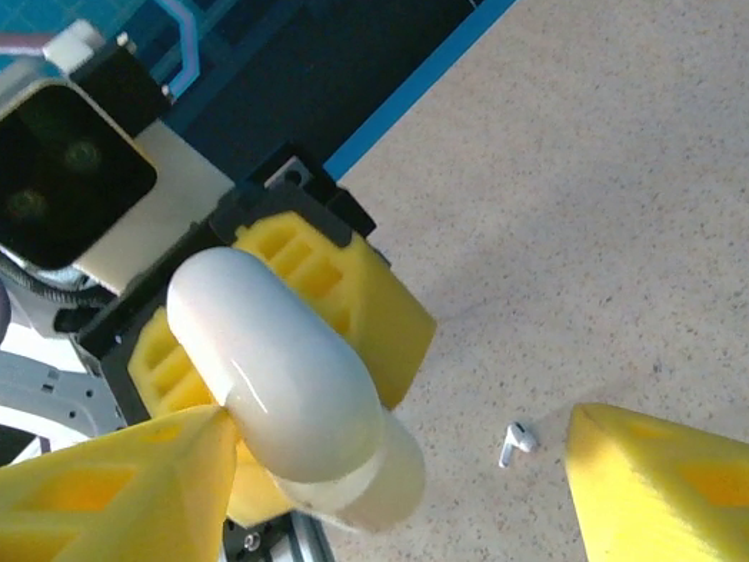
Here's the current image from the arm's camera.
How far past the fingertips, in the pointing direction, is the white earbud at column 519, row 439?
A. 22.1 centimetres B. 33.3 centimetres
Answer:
A
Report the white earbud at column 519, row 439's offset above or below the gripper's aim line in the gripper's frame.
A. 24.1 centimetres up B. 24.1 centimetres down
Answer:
B
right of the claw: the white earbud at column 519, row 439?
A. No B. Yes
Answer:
B
